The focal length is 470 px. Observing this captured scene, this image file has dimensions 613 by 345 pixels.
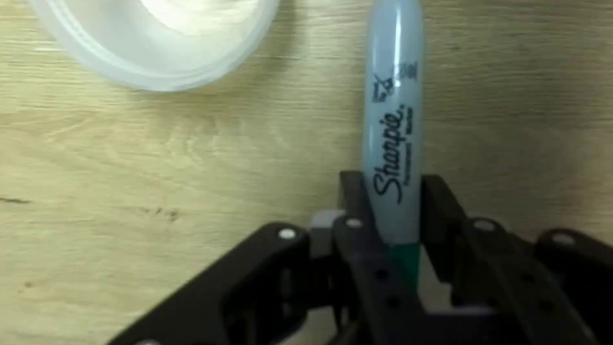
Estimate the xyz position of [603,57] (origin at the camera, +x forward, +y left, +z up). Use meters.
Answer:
(0.264, -0.164, 0.064)

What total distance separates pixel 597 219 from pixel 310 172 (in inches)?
7.13

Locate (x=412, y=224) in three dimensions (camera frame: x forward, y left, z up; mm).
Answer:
(160, -36, -17)

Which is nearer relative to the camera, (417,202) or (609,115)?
(417,202)

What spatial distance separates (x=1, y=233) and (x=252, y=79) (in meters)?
0.214

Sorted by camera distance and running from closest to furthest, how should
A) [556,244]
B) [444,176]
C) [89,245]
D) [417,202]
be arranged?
[556,244] < [417,202] < [444,176] < [89,245]

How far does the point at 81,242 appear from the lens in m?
0.328

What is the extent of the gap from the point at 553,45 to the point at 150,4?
0.747 feet

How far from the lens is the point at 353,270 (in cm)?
10.0

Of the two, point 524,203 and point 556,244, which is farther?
point 524,203

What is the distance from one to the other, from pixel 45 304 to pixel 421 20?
0.336 meters

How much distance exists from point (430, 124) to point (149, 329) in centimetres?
22.9

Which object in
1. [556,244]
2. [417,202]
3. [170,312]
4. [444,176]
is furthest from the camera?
[444,176]

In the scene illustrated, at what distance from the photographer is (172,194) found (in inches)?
12.22

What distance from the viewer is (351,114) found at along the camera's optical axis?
0.930 ft

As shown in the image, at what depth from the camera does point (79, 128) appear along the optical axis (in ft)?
0.977

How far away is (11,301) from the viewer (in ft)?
1.149

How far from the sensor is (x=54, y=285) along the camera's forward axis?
34.2cm

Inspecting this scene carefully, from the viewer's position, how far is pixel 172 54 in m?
0.252

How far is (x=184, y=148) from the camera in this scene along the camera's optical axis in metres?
0.299

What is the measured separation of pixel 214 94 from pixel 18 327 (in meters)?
0.245

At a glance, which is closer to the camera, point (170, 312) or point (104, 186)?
point (170, 312)

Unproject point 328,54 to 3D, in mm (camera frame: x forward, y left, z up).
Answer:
(273, -13, 69)
